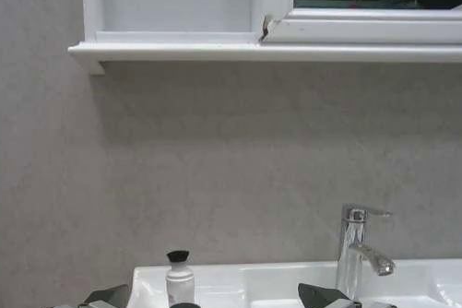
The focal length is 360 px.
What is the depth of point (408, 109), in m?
0.700
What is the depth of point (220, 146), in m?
0.690
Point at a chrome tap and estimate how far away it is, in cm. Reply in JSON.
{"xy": [354, 249], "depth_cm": 62.1}
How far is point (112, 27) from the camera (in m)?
0.648
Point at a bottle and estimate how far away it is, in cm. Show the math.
Location: (180, 276)
Opposite edges: (166, 278), (194, 278)
Size in the image = 194 − 166 = 28 px
Real size ≈ 3.8 cm
Depth = focal length × real size ÷ size in the image = 360 × 3.8 ÷ 28 = 48.9 cm
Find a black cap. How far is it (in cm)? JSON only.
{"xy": [176, 255], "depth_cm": 49.6}
